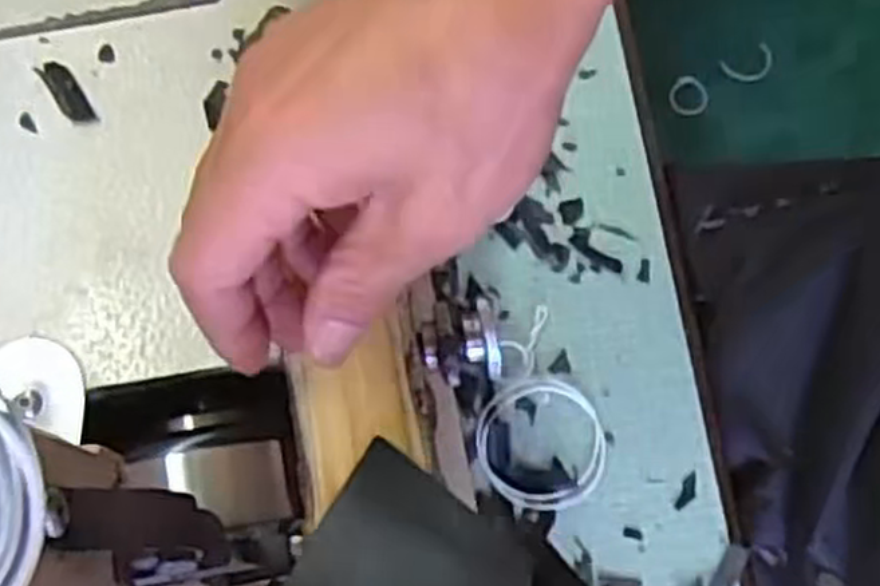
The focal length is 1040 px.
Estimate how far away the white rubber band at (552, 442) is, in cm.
46.6
